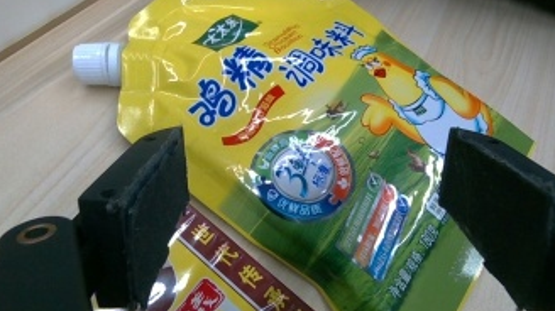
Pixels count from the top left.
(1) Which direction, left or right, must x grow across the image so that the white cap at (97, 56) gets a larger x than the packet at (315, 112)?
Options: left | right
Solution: left
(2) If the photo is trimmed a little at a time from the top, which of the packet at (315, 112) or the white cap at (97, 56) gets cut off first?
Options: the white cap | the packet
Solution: the white cap
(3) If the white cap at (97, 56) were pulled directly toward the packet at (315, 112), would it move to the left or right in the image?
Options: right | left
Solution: right
